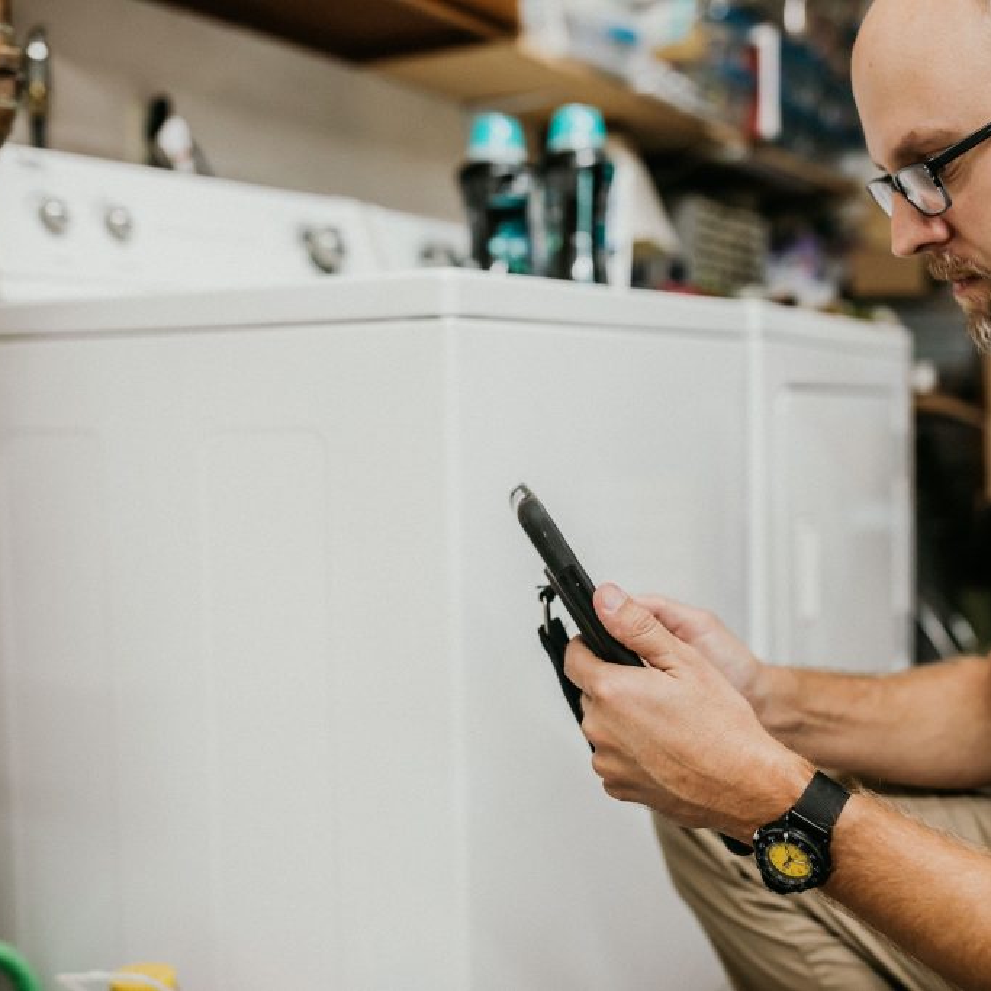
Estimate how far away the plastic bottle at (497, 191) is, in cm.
151.5
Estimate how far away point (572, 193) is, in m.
1.547
